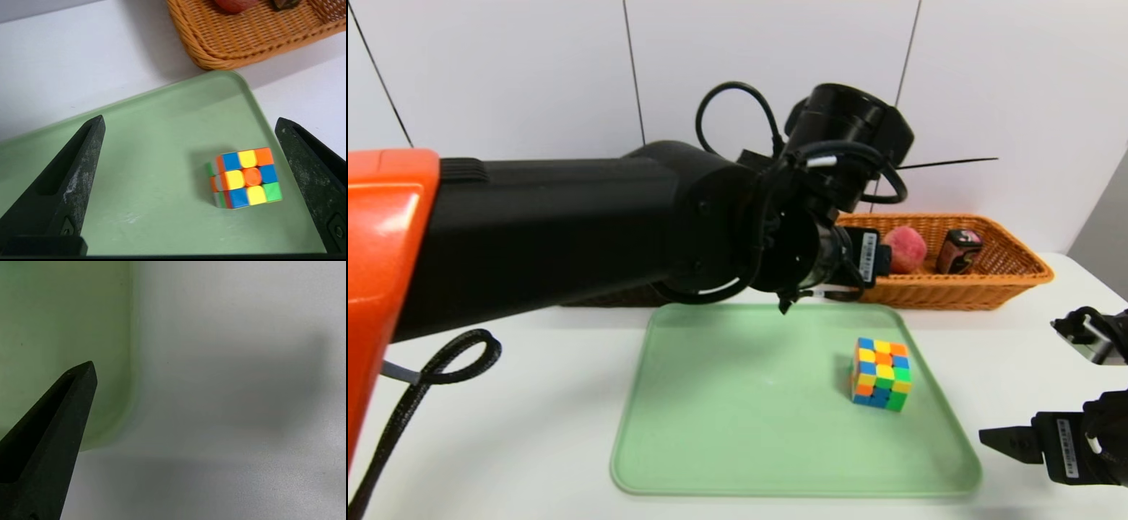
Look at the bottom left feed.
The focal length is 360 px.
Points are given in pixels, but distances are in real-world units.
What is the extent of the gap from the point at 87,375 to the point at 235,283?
0.281 ft

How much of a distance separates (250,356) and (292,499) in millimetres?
72

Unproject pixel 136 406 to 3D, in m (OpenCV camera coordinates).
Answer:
(-0.017, 0.008, 0.176)

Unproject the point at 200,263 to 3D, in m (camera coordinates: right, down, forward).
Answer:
(0.013, -0.058, 0.164)

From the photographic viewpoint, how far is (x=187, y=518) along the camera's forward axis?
0.586 feet

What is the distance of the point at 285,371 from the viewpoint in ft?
0.535

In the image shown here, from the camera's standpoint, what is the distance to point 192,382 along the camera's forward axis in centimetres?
17.1

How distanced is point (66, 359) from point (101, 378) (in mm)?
19

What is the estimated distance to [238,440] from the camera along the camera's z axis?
17.0cm

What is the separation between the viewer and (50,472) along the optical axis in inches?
3.32

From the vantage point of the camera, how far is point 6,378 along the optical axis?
0.184m

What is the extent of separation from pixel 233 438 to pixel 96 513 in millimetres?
81

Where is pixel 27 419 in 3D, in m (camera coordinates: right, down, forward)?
(-0.036, 0.007, 0.093)

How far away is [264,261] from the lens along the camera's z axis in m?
0.159

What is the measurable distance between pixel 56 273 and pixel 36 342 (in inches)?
1.35

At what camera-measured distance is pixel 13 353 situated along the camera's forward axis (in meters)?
0.182

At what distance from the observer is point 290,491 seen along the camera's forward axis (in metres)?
0.169

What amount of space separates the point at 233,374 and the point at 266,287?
0.042 metres
